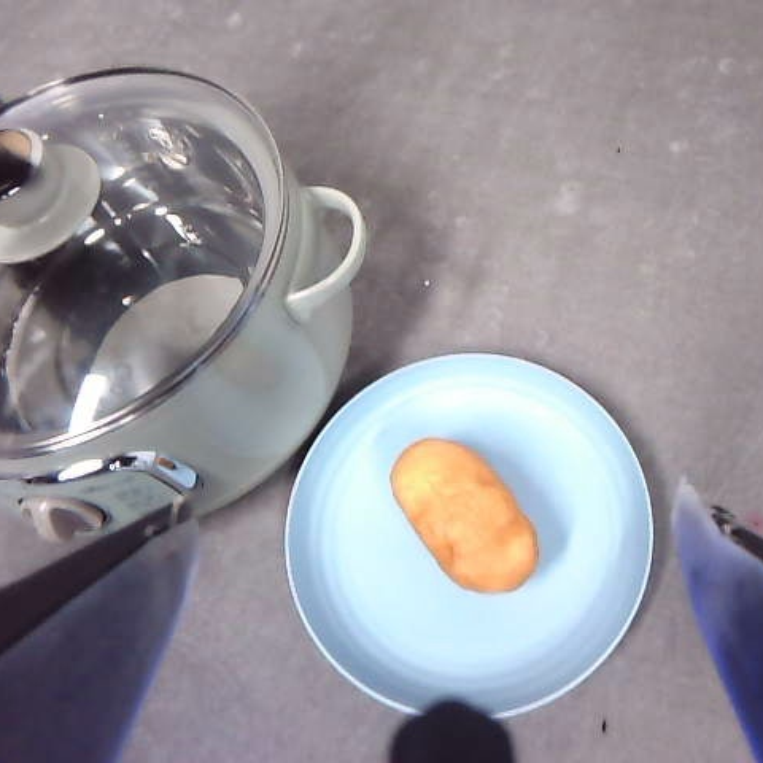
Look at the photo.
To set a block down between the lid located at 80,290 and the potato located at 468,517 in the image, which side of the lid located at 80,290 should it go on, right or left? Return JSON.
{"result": "right"}

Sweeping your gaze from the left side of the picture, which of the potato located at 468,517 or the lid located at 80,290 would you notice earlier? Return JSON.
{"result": "the lid"}

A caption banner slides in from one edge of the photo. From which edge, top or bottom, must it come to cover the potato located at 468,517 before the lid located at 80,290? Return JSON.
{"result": "bottom"}

